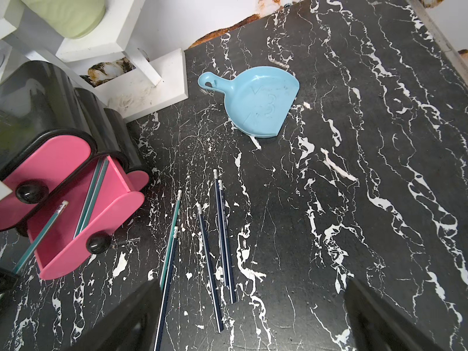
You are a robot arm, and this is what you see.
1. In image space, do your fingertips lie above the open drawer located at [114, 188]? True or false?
False.
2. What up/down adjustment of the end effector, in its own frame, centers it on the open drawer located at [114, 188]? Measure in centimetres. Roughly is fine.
The up/down move of the end effector in its own frame that lines it up with the open drawer located at [114, 188] is 7 cm down.
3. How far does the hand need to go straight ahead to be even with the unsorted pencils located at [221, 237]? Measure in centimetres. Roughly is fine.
About 19 cm along the axis.
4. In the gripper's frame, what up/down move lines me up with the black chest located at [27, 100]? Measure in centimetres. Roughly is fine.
The up/down offset of the black chest located at [27, 100] from the tool axis, in the gripper's own frame, is 6 cm up.
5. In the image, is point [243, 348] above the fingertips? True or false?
False.
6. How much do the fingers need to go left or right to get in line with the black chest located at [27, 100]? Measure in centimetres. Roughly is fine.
Roughly 32 cm left for the black chest located at [27, 100].
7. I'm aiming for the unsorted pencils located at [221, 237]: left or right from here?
Left, no doubt.
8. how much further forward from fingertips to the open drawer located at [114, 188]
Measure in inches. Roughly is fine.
9 in along the approach axis.
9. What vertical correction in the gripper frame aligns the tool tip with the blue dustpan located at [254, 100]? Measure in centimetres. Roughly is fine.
The up/down move of the end effector in its own frame that lines it up with the blue dustpan located at [254, 100] is 4 cm up.
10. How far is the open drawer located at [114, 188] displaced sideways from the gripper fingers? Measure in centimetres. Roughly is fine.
23 cm left, more or less.
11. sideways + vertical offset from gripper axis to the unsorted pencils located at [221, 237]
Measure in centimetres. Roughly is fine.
In the end effector's frame, pointing the fingers straight at the unsorted pencils located at [221, 237] calls for a shift of 6 cm left and 14 cm down.
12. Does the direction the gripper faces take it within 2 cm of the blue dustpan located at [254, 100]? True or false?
false
